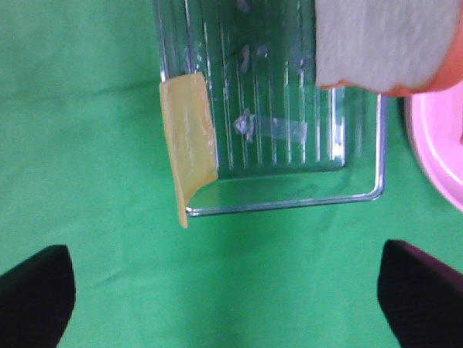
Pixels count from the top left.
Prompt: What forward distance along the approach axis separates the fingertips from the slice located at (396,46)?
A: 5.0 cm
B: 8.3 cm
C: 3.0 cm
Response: B

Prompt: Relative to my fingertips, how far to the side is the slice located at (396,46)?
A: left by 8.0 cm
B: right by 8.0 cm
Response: B

